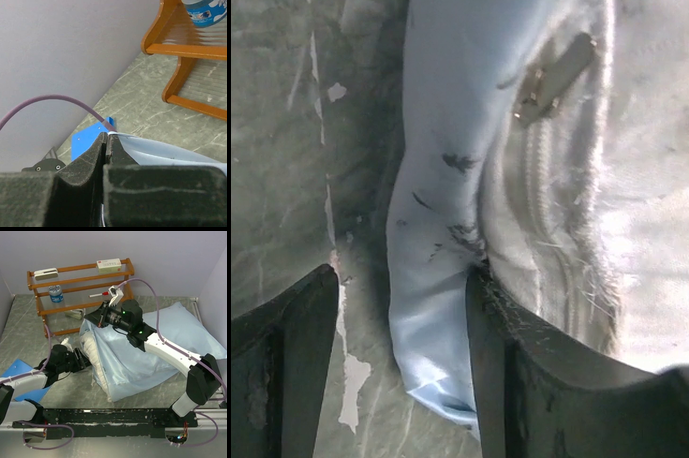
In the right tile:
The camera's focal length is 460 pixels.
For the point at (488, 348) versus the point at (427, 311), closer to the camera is the point at (488, 348).
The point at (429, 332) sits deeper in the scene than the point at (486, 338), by 3 inches.
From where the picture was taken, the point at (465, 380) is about 8 inches away.
